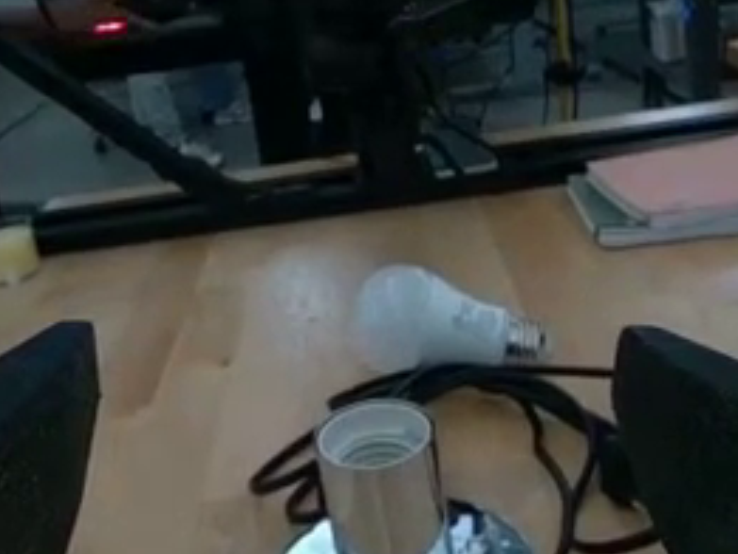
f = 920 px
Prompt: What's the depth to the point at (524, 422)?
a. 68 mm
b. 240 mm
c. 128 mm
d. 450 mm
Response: d

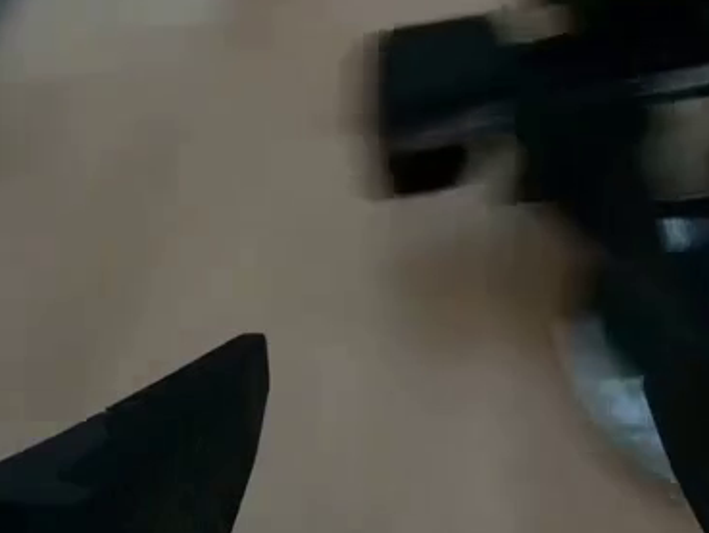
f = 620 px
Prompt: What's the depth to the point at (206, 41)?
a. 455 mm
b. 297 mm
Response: b

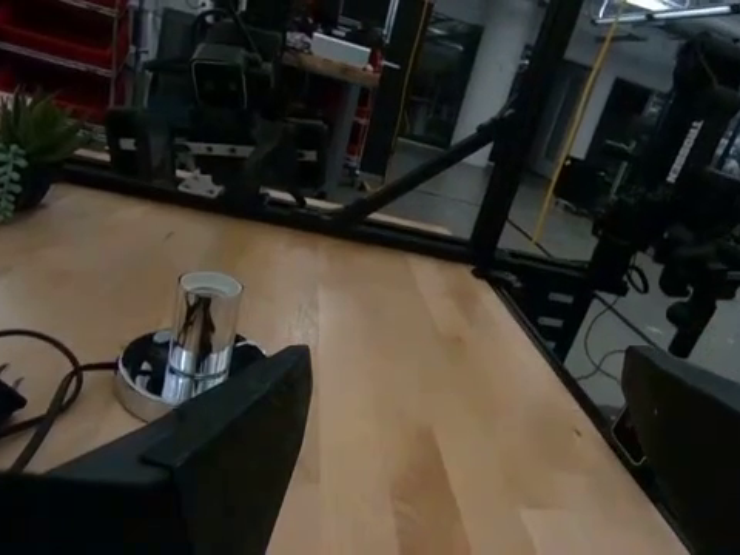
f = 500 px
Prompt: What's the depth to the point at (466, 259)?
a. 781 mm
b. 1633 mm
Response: a

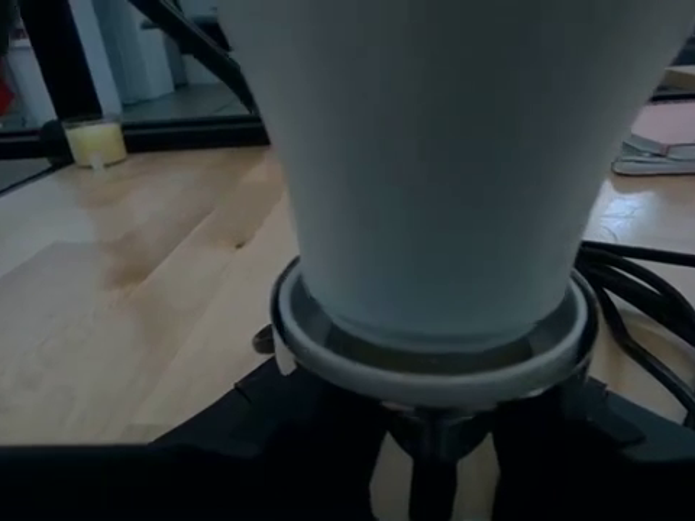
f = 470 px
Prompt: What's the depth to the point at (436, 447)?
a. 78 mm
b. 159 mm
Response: a

